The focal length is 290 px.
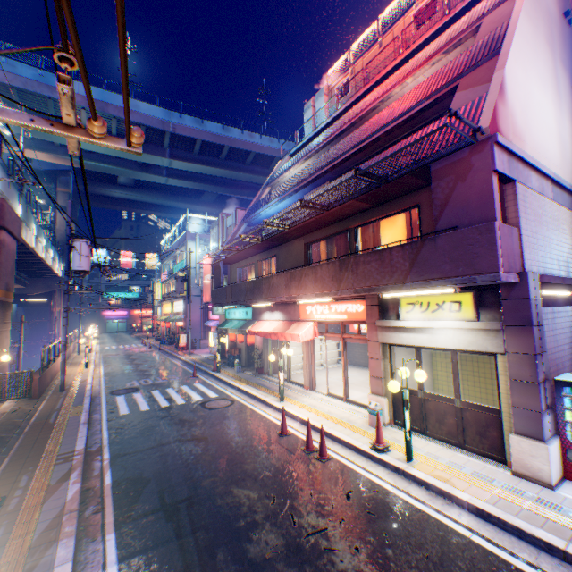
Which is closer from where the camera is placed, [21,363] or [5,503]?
[5,503]

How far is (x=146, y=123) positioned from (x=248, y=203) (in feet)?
92.2

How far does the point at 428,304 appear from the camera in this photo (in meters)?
7.96

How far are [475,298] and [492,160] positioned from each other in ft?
10.3

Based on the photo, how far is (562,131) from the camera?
921 cm

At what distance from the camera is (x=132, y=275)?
2899 inches

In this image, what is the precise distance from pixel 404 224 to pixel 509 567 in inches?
322

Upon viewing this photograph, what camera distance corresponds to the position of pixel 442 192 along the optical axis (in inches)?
271

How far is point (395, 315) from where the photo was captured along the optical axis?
9.04 meters

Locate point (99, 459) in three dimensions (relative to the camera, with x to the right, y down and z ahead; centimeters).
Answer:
(-511, 477, 784)

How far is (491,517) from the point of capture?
201 inches

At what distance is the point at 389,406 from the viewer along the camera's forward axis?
358 inches

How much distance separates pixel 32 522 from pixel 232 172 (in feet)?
131

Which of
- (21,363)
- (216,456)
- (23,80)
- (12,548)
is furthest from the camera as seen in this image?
(23,80)

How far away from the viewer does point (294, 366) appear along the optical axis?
1756cm

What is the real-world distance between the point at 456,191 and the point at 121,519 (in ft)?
32.3

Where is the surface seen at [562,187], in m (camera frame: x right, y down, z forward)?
(8.16, -2.91, 8.44)

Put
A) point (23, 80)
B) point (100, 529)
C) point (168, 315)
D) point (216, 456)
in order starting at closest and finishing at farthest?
point (100, 529), point (216, 456), point (23, 80), point (168, 315)

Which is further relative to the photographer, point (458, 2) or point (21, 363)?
point (21, 363)

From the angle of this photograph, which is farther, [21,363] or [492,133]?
[21,363]

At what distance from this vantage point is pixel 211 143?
117ft

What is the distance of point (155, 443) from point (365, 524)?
6525mm

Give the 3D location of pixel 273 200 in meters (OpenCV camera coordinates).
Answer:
(-0.81, -5.35, 17.92)
